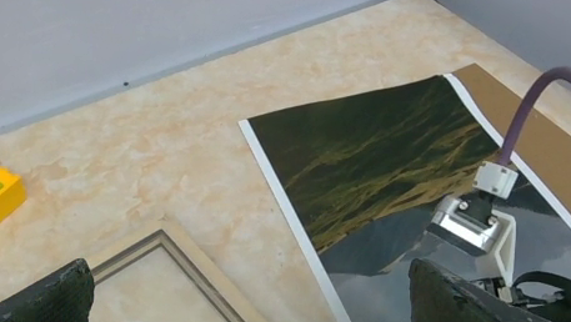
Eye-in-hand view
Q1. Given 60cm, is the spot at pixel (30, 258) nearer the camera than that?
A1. yes

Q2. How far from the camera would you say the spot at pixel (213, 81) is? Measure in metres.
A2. It's about 0.688m away.

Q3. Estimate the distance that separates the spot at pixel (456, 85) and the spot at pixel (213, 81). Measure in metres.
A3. They're about 0.320m apart.

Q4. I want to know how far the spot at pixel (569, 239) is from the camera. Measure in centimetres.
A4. Roughly 57.6cm from the viewpoint.

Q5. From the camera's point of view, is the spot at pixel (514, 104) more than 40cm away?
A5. yes

